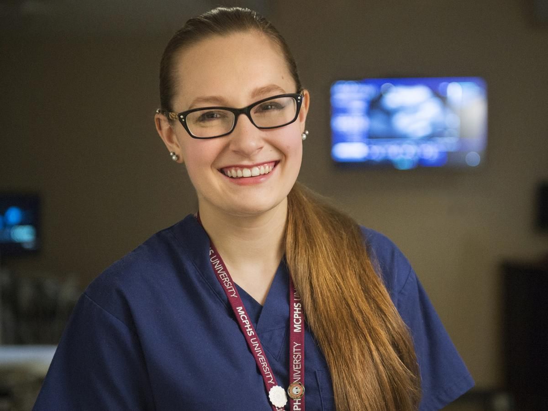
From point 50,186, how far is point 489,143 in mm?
3129

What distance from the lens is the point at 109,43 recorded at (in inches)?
167

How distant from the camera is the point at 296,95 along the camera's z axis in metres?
1.18

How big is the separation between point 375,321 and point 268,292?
0.23 m

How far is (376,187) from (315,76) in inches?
34.1

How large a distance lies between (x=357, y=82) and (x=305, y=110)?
2743mm

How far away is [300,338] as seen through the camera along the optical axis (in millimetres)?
1213

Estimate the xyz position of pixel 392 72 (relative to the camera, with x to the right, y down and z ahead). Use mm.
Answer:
(802, -901, 4012)

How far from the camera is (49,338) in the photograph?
3654mm

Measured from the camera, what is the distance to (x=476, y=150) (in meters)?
3.91

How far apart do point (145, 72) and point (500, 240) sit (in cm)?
273

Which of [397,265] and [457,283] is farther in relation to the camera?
[457,283]

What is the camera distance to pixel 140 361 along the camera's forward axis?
116cm

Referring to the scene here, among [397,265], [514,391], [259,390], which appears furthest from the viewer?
[514,391]

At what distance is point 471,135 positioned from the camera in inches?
153

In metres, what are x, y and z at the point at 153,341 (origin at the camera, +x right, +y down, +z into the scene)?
(-0.23, 0.26, 1.15)

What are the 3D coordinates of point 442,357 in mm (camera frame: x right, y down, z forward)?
(388, 350, 1368)

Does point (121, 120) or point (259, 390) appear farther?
point (121, 120)

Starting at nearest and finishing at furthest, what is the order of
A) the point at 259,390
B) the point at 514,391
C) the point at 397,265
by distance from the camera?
the point at 259,390, the point at 397,265, the point at 514,391

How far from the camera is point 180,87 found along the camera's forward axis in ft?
3.88

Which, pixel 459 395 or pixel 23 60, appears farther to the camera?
pixel 23 60

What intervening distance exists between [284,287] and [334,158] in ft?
9.06

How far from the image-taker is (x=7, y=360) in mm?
2184
